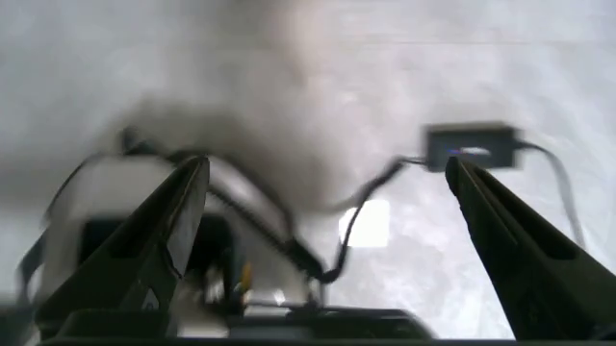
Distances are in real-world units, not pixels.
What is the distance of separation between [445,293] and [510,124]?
1.543ft

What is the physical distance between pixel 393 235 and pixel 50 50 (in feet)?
3.159

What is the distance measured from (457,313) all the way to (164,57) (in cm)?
100.9

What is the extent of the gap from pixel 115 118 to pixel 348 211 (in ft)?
2.020

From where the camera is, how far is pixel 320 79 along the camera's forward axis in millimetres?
724

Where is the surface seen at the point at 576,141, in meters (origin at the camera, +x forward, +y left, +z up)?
(0.763, -0.671, 0.080)

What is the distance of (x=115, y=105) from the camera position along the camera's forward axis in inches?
29.74

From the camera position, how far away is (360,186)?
782 mm

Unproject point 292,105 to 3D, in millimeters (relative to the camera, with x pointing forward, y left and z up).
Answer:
(731, 29, 160)

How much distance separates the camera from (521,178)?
784mm

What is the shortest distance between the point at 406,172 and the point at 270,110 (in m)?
0.362

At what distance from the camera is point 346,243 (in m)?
0.820

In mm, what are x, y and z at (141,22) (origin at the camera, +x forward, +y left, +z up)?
(736, 383, 358)

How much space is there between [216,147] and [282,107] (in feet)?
0.614

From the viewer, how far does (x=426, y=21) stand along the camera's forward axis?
71.0 cm

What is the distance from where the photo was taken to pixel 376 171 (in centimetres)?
76.6

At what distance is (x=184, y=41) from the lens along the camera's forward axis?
2.405 feet

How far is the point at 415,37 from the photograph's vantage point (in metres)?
0.715
